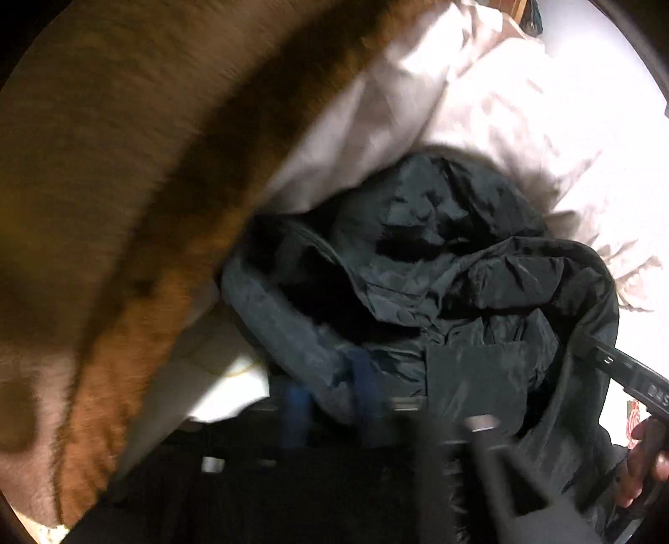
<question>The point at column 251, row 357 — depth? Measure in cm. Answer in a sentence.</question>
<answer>The z-distance from the camera to the point at column 251, row 357 is 15.1 cm.</answer>
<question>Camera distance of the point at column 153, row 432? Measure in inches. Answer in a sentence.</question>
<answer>Measured from the camera, the point at column 153, row 432 is 4.5 in away.</answer>
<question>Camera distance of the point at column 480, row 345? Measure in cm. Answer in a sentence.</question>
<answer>The estimated depth of the point at column 480, row 345 from the camera is 14.7 cm.</answer>
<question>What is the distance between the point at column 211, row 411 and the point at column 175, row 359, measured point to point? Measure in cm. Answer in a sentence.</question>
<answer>The distance of the point at column 211, row 411 from the point at column 175, row 359 is about 4.2 cm.</answer>
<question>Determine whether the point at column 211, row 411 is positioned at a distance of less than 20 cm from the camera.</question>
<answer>yep</answer>
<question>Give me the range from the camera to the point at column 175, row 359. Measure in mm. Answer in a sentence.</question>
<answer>From where the picture was taken, the point at column 175, row 359 is about 141 mm away.</answer>
